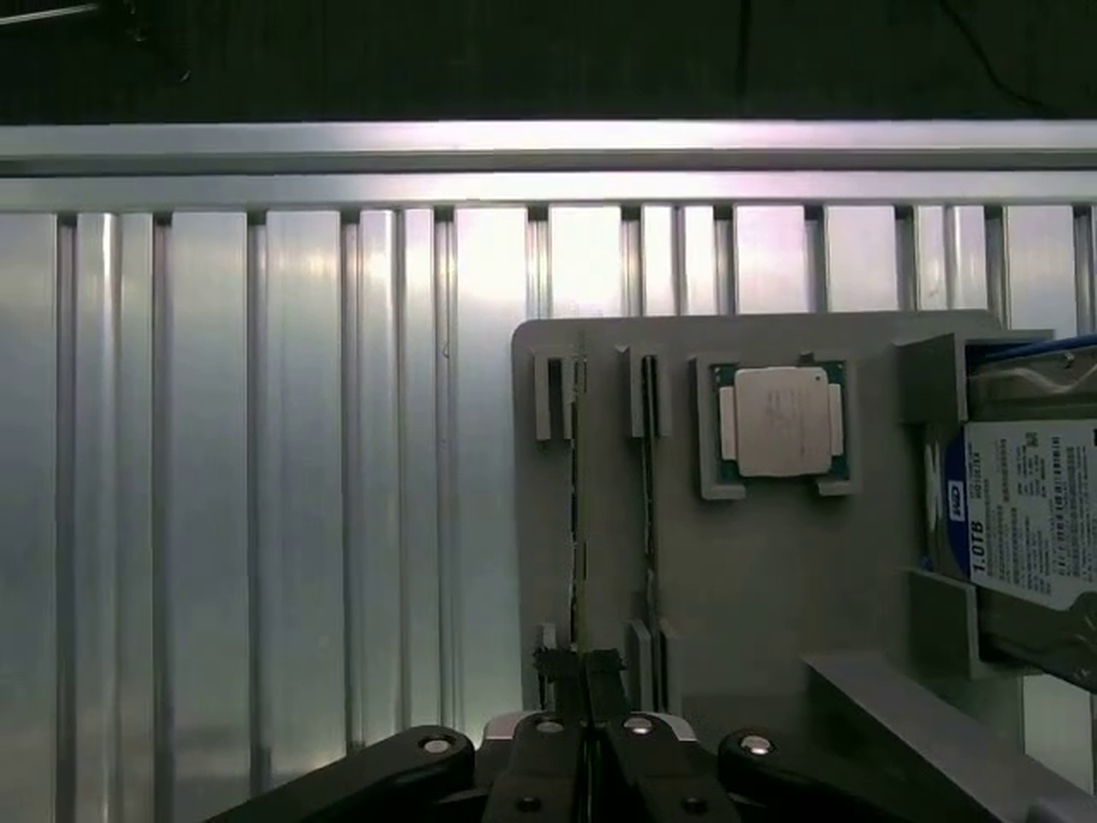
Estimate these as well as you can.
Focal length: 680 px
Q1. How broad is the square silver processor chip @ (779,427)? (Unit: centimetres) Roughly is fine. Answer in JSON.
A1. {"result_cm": 5}

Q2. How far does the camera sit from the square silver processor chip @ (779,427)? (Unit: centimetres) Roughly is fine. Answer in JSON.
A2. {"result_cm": 26}

